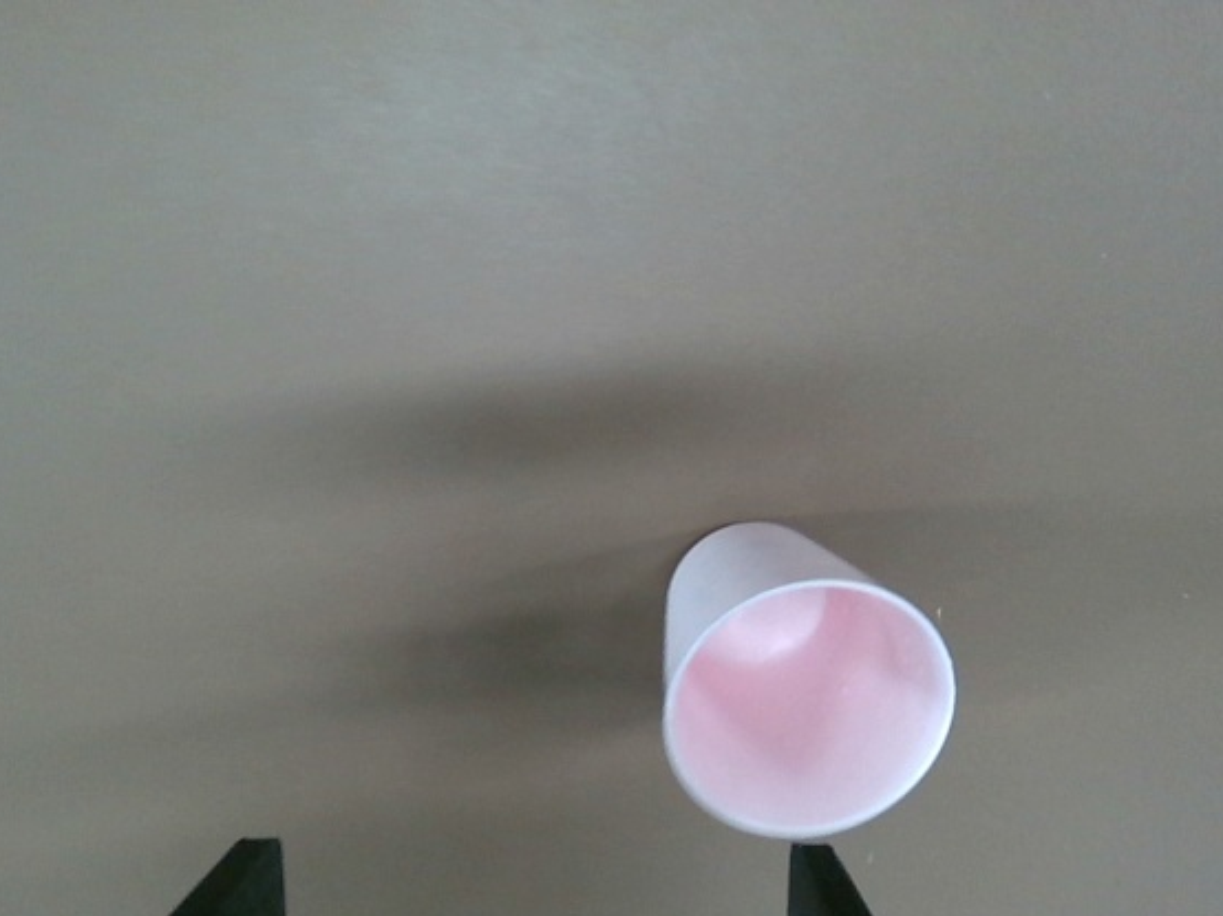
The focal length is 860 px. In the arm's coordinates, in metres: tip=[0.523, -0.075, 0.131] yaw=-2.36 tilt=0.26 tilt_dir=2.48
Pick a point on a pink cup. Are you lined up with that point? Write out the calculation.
Pink cup: at (811, 683)
Going straight down, the gripper lands at: (550, 585)
Error right in the image ≈ 0.087 m
Error up in the image ≈ -0.030 m
Image right, in the arm's axes = (cos(yaw), sin(yaw)) = (cos(-2.36), sin(-2.36)) = (-0.710, -0.704)
Image up, in the arm's axes = (-sin(yaw), cos(yaw)) = (0.704, -0.710)
Move = error right · image right + error up · image up = 0.087 · (-0.710, -0.704) + (-0.030) · (0.704, -0.710) = (-0.083, -0.040) m
New position = tip + move = (0.523, -0.075) + (-0.083, -0.040) = (0.440, -0.115) m
Length of the move = √((-0.083)² + (-0.040)²) = 0.092 m
Lined up (within 0.02 m)? 0.092 ≥ 0.02, so no
